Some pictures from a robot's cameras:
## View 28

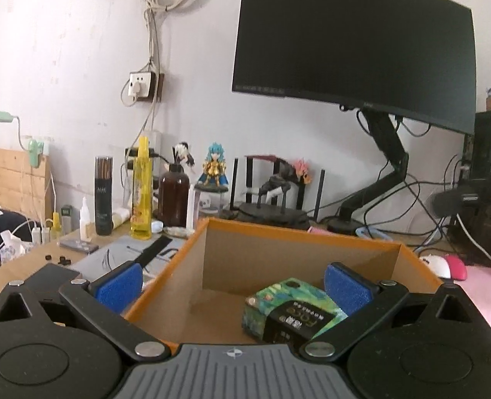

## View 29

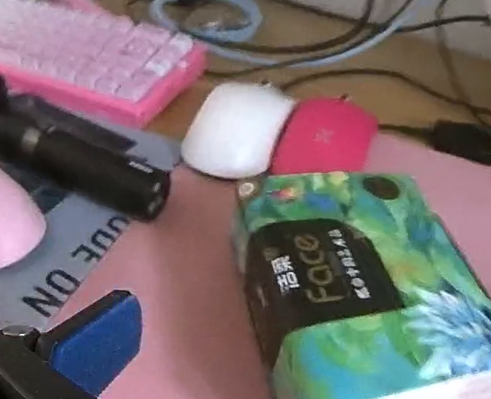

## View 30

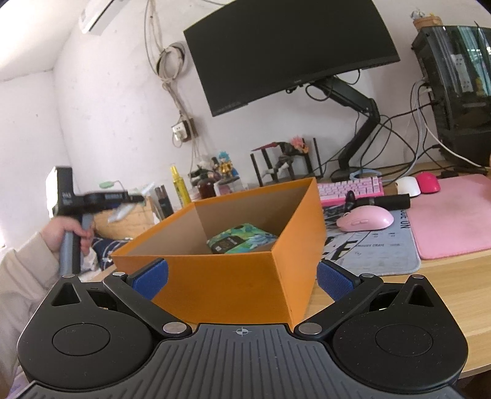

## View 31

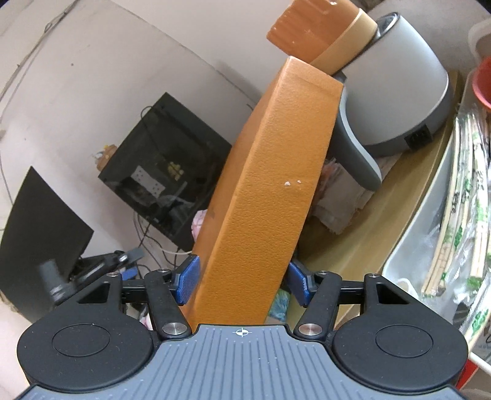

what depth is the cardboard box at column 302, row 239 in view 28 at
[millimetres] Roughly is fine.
377mm.
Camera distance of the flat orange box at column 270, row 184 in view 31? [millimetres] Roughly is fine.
117mm.
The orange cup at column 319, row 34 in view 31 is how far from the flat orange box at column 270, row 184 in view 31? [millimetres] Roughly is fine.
177mm.
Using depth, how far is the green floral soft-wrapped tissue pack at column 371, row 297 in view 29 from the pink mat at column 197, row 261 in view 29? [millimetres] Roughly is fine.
107mm.
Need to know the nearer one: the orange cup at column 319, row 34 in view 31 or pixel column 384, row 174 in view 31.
The orange cup at column 319, row 34 in view 31.
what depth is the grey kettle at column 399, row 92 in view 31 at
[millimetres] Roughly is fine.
159mm.
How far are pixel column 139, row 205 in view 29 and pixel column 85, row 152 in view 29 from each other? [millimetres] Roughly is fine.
44mm.
